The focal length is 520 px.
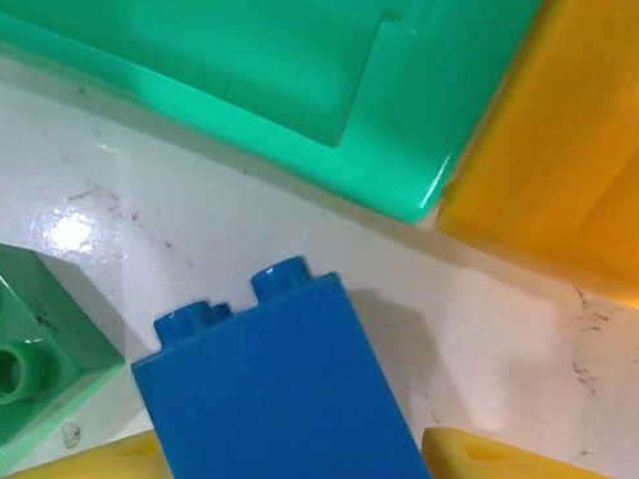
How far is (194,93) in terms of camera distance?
7.4 cm

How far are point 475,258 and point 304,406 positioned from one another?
5.2cm

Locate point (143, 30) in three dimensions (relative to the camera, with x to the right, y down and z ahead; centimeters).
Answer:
(-2.5, -3.0, 7.3)

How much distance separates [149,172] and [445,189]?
0.06 metres

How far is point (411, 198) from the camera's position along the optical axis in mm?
70

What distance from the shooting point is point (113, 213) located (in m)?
0.10

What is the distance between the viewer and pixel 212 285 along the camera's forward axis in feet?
0.34

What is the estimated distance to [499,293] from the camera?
102mm

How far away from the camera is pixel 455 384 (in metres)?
0.10

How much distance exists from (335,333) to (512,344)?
0.157ft

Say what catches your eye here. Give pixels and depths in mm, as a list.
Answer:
- blue brick [284,420]: 67 mm

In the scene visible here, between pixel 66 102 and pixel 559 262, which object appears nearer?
pixel 559 262

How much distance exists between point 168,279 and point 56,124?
0.134ft

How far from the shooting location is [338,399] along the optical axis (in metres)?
0.07

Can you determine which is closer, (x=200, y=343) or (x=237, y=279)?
(x=200, y=343)

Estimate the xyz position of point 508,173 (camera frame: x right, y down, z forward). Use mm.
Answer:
(23, -8, 63)

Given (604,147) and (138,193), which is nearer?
(604,147)

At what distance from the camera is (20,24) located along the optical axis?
7.7 cm
